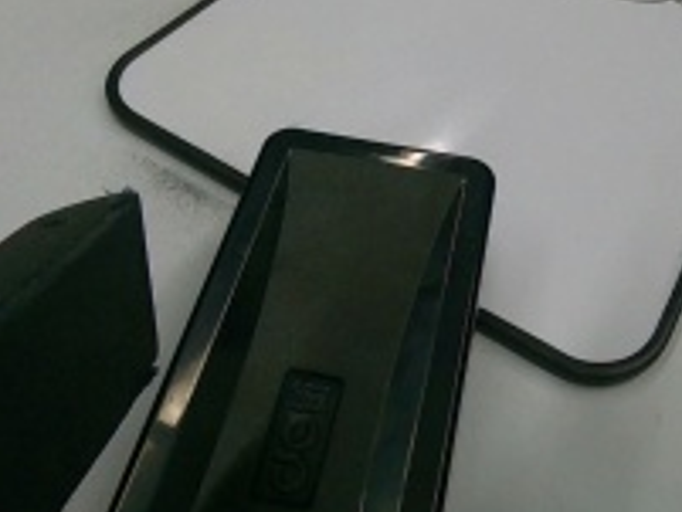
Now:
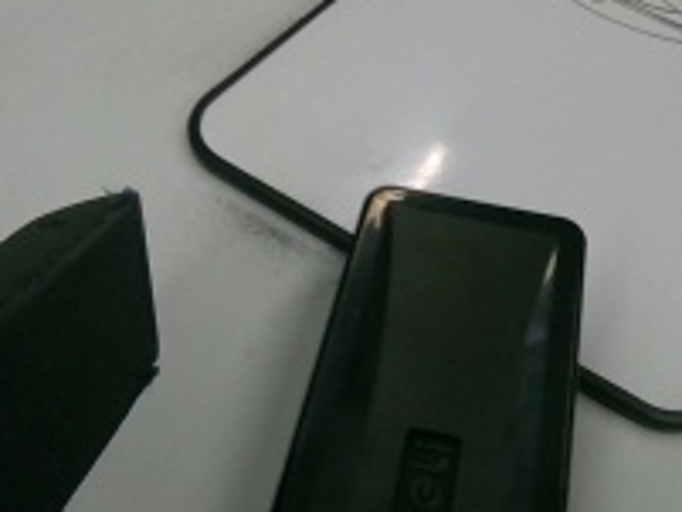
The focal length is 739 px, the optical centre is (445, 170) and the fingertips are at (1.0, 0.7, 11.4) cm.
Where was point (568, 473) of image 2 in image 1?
[457, 413]
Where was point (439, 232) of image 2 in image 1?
[340, 174]
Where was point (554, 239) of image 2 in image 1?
[462, 179]
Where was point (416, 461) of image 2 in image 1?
[292, 402]
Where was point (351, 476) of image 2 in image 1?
[221, 417]
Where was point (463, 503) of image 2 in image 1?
[339, 444]
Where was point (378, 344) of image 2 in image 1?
[263, 284]
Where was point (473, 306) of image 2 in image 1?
[368, 247]
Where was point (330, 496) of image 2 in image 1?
[197, 438]
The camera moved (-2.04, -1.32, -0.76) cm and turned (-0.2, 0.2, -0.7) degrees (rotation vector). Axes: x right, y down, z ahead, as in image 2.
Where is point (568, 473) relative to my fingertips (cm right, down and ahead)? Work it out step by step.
Match in image 1: (457, 413)
Lens distortion: small
Without the rotation = (457, 413) rotated by (0.2, -0.2, 0.7) degrees = (451, 410)
Parallax in x = 451 - 568 = -117 px
Pixels from centre = 451 - 445 = 6 px
Depth = (focal length * move right - pixels from centre * move ahead) / parallax = (739 * (-2.04) - 6 * (-0.76)) / (-117) = (-1507.56 - (-4.56)) / (-117) = -1503 / (-117) = 12.8 cm
Right of the camera = (x - centre x) * depth / focal length = (568 - 445) * 12.8 / 739 = 2.1 cm
Down from the camera = (y - centre y) * depth / focal length = (473 - 170) * 12.8 / 739 = 5.2 cm
From the fingertips = (right, down, depth) - fingertips = (2.1, 5.2, 12.8) - (1.0, 0.7, 11.4) = (1.1, 4.5, 1.4) cm
Is that point where the fingertips would close? no
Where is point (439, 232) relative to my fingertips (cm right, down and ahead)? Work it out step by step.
Match in image 1: (340, 174)
Lens distortion: small
Without the rotation = (340, 174) rotated by (0.2, -0.2, 0.7) degrees = (337, 170)
Parallax in x = 337 - 439 = -102 px
Pixels from centre = 337 - 445 = -108 px
Depth = (focal length * move right - pixels from centre * move ahead) / parallax = (739 * (-2.04) - (-108) * (-0.76)) / (-102) = (-1507.56 - 82.08) / (-102) = -1589.64 / (-102) = 15.6 cm
Right of the camera = (x - centre x) * depth / focal length = (439 - 445) * 15.6 / 739 = -0.1 cm
Down from the camera = (y - centre y) * depth / focal length = (232 - 170) * 15.6 / 739 = 1.3 cm
From the fingertips = (right, down, depth) - fingertips = (-0.1, 1.3, 15.6) - (1.0, 0.7, 11.4) = (-1.1, 0.6, 4.2) cm
Is that point where the fingertips would close? no
